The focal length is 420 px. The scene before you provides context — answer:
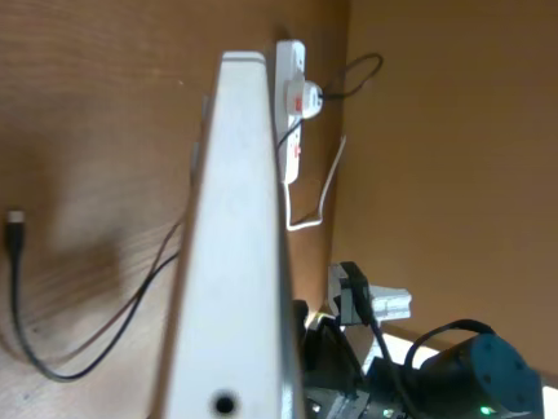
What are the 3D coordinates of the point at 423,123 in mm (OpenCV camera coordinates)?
(302, -182, 915)

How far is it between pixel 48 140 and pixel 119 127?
69 millimetres

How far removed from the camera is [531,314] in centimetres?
90.8

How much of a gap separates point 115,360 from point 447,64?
82.0 cm

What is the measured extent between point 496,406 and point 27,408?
1.091 ft

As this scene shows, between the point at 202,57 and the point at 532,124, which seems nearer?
the point at 202,57

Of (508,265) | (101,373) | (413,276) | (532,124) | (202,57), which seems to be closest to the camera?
(101,373)

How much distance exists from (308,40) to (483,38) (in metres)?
0.370

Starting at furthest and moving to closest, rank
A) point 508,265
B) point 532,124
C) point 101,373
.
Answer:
1. point 508,265
2. point 532,124
3. point 101,373

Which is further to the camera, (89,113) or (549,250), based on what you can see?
(549,250)

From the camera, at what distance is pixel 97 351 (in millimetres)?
347

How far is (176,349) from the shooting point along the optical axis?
6.4 centimetres

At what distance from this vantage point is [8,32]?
23.8cm

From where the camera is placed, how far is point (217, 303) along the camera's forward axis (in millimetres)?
69

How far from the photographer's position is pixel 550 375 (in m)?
0.913

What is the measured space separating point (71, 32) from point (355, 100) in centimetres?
76.8

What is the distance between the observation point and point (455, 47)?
2.824ft

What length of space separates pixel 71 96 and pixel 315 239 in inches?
27.45

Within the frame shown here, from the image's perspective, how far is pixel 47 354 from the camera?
0.298 metres

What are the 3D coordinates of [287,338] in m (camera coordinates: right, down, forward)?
(0.001, 0.021, 0.069)

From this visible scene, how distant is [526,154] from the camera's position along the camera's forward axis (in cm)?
84.6

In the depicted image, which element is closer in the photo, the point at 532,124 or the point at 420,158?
the point at 532,124

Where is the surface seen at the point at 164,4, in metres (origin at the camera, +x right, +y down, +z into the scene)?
(-0.102, -0.182, 0.365)
